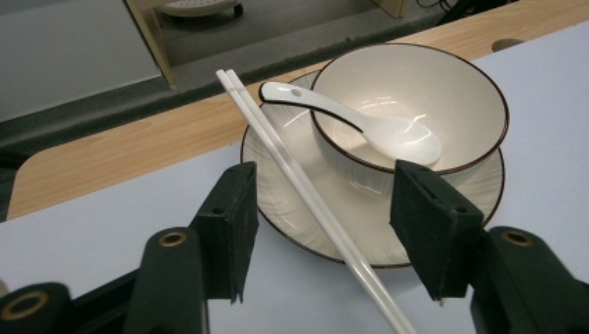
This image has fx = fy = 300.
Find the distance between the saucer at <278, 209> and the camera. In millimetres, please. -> 200 mm
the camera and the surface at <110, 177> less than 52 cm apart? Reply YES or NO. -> YES
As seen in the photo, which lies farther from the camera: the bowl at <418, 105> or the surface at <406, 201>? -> the bowl at <418, 105>
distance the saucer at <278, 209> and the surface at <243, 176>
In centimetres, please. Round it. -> 11 cm
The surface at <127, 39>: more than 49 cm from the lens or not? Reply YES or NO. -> YES
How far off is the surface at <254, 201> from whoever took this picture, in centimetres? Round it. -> 9 cm
